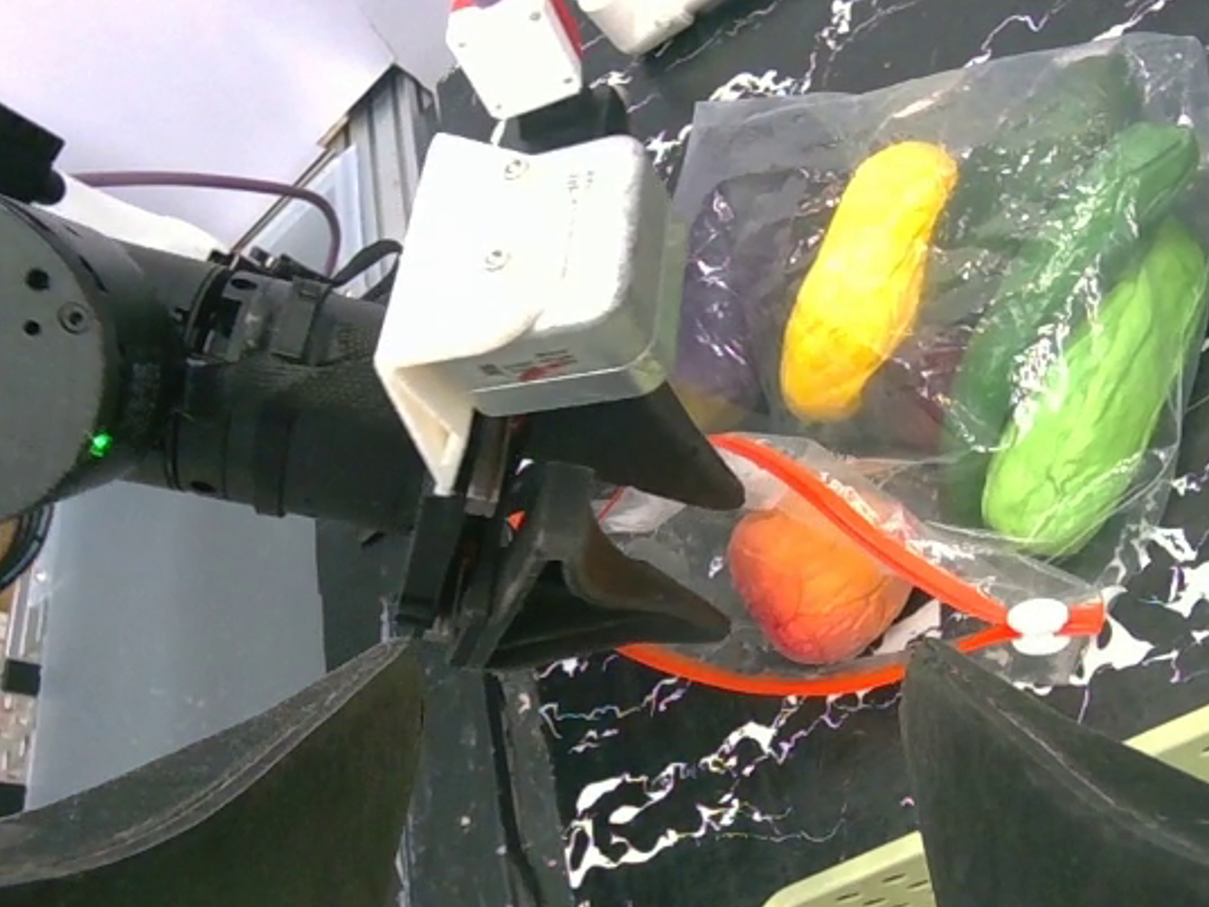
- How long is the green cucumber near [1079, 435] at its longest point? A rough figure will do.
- Looks like 4 inches.
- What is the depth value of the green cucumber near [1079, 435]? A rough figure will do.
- About 12 inches from the camera.
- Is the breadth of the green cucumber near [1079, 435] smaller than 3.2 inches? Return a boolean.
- True
